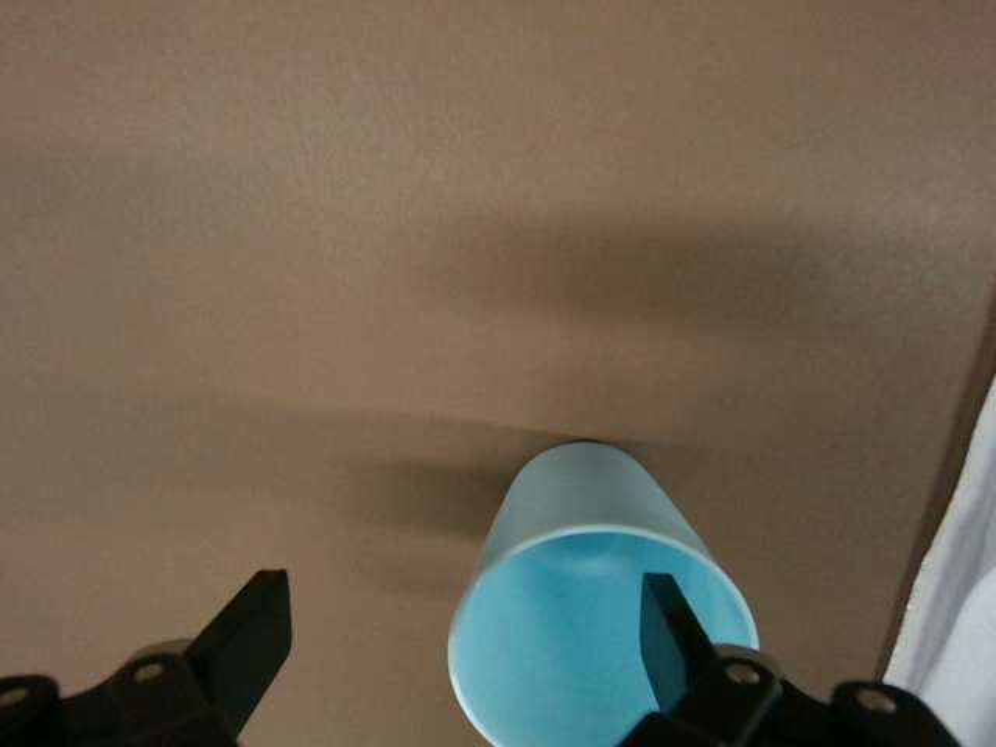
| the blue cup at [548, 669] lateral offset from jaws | 2.4 cm to the right |
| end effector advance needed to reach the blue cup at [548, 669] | 1.6 cm |
